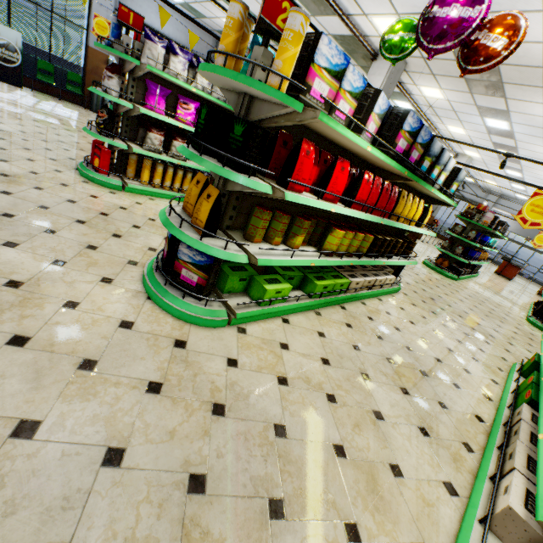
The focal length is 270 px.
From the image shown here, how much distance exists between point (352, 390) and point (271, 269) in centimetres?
159

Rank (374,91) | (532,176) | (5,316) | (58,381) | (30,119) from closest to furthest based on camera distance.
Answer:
(58,381) < (5,316) < (374,91) < (30,119) < (532,176)

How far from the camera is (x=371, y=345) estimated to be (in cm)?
330

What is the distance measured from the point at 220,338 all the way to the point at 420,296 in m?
5.18

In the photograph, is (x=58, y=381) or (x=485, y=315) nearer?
(x=58, y=381)

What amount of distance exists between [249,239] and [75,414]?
5.84ft

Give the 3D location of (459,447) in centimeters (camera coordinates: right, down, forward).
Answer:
(163, 153, 236)

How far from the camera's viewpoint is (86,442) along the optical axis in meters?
1.37

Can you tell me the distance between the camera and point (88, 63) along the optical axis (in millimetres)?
10797

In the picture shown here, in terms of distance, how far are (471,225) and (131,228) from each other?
10.0 metres

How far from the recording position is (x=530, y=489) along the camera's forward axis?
173 cm

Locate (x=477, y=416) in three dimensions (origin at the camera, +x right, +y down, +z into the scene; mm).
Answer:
(2170, 1526, 2863)

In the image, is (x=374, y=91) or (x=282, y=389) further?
(x=374, y=91)

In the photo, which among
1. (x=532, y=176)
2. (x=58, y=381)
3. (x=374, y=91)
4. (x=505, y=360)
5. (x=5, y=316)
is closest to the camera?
(x=58, y=381)

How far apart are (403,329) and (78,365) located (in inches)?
157

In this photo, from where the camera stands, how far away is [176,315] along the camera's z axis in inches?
94.7

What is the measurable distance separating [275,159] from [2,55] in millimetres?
12978

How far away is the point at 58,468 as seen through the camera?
4.09 feet

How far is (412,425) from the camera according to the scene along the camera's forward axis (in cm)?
237

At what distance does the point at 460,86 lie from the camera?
780 cm

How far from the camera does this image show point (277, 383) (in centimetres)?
220

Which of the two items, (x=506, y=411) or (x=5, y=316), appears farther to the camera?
(x=506, y=411)

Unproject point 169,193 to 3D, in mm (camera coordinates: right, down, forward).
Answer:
(-1933, -1468, 5133)
